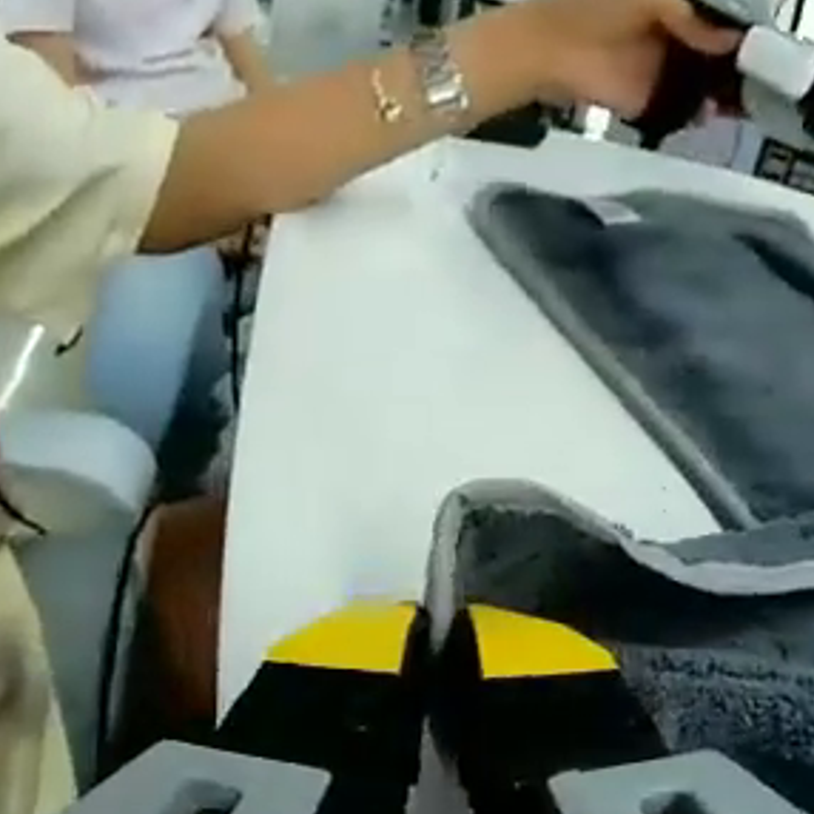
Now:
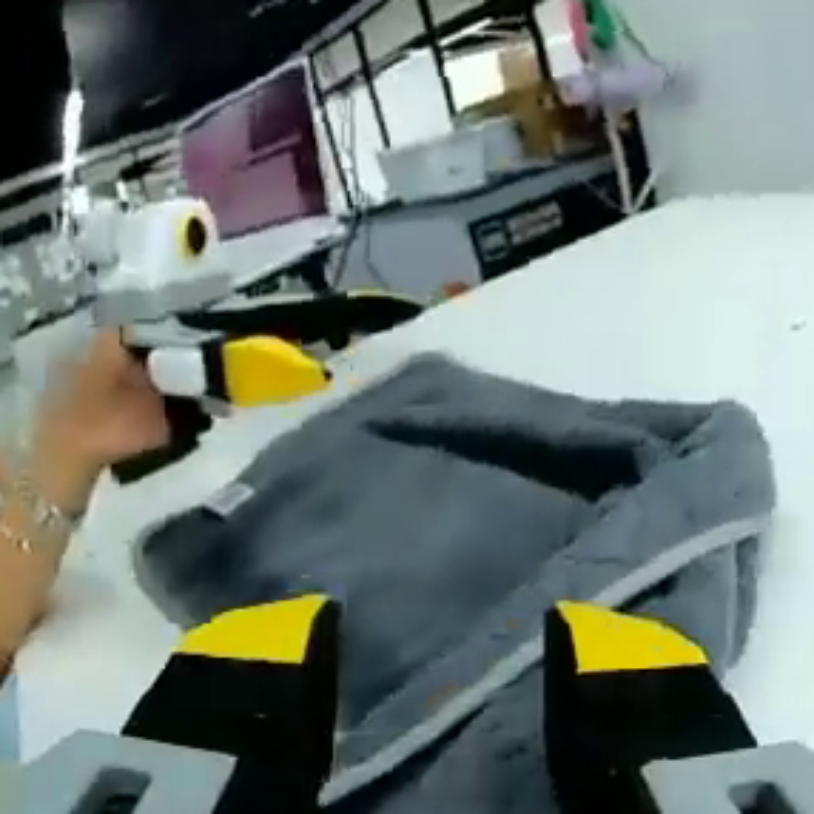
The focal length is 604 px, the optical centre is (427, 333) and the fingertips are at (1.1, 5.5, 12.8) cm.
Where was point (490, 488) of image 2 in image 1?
out of view
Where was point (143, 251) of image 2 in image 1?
out of view
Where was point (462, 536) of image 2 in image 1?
out of view
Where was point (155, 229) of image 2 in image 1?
out of view
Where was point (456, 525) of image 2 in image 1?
out of view
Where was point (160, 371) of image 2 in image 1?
[758, 48]
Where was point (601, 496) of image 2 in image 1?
out of view
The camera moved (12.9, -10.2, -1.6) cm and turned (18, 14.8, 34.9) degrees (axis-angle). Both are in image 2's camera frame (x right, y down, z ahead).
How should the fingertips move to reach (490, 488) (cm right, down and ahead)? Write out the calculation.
Same point in image 1: out of view, so can't triangulate
Depth: about 34.6 cm
Right of the camera: about 3.7 cm
Down from the camera: about 9.1 cm
Offset = (right, down, depth) - fingertips = (3.7, 9.1, 34.6) - (1.1, 5.5, 12.8) = (2.6, 3.6, 21.8) cm
If I closed now, would that point be between the fingertips? no
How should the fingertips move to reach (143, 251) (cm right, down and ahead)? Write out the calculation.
Same point in image 1: out of view, so can't triangulate
Depth: about 30.1 cm
Right of the camera: about -15.5 cm
Down from the camera: about -4.4 cm
Offset = (right, down, depth) - fingertips = (-15.5, -4.4, 30.1) - (1.1, 5.5, 12.8) = (-16.6, -9.9, 17.3) cm
If I closed now, would that point be between the fingertips? no
